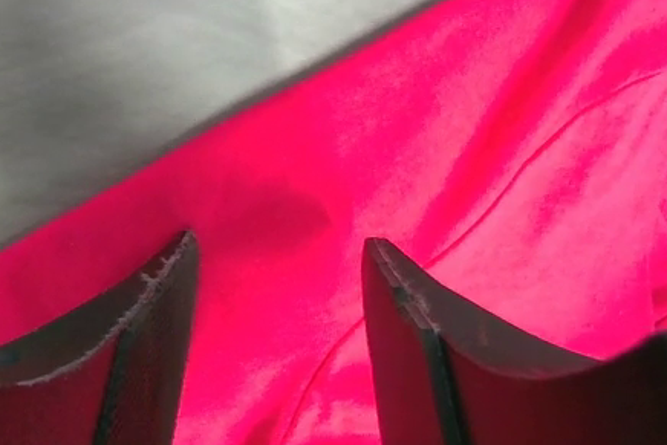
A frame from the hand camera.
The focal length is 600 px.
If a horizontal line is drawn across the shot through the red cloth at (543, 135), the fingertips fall below it.
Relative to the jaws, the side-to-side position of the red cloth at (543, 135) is 81 mm right.
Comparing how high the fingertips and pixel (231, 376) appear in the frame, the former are higher.
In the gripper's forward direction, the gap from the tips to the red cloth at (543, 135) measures 46 mm.
